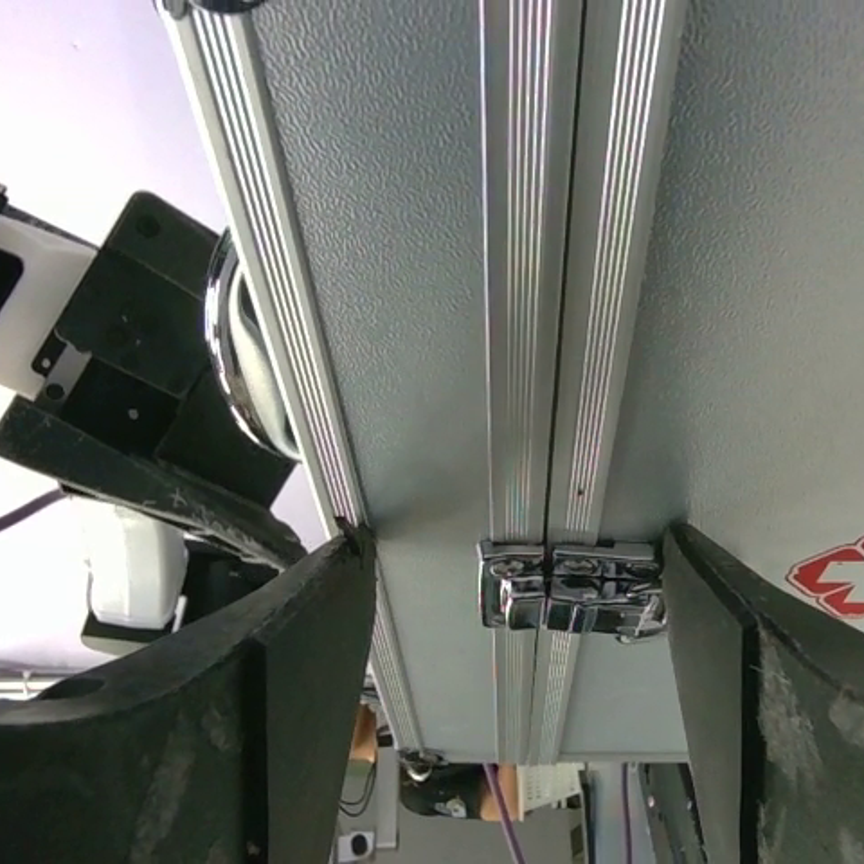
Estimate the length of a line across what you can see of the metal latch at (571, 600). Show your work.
True span ≈ 1.8 cm
Endpoints: (571, 632), (572, 545)
Span in the image = √((572 − 571)² + (632 − 545)²) = 87 px
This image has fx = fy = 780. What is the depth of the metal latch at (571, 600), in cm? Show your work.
Distance = focal length × true span / span in the image = 780 × 1.8 / 87 = 16.1 cm
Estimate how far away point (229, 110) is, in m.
0.09
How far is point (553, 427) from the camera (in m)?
0.13
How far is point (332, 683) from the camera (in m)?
0.11
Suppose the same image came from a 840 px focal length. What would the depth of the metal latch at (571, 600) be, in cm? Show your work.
Distance = focal length × true span / span in the image = 840 × 1.8 / 87 = 17.4 cm
